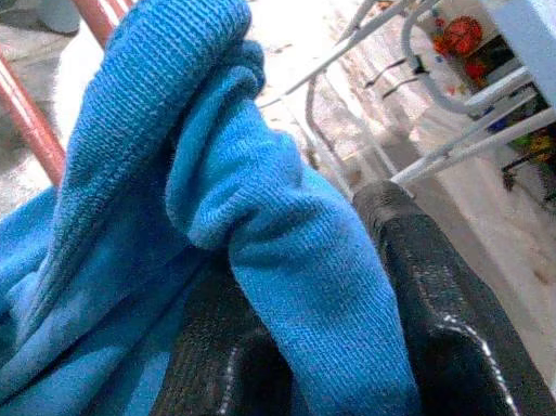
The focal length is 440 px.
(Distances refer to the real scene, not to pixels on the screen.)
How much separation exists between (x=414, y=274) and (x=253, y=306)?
0.024 m

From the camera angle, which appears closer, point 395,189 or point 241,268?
point 241,268

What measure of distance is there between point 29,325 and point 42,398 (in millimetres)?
15

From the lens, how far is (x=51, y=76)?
896mm

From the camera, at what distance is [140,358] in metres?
0.089

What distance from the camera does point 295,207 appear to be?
0.189 ft

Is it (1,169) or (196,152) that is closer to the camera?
(196,152)

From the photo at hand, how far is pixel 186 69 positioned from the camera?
0.059 meters

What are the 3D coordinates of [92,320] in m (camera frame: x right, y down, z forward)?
(-0.035, 0.021, 0.084)

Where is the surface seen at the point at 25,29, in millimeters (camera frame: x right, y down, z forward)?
(-523, -369, 900)

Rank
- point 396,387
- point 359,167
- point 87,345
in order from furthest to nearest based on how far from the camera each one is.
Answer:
point 359,167
point 87,345
point 396,387

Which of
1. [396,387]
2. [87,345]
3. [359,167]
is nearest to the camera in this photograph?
[396,387]

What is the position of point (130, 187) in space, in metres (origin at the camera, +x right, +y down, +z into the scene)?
(-0.023, -0.003, 0.069)

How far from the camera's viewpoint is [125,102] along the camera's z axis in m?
0.061

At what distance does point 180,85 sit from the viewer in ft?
0.196

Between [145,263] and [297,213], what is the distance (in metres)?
0.035

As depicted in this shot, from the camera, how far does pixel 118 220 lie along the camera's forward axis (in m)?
0.072

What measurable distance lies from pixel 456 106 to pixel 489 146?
0.445 feet

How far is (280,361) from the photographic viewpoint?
2.53 inches

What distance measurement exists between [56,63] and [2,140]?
0.697ft

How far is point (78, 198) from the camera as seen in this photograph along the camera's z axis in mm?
67

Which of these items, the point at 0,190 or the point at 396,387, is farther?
the point at 0,190
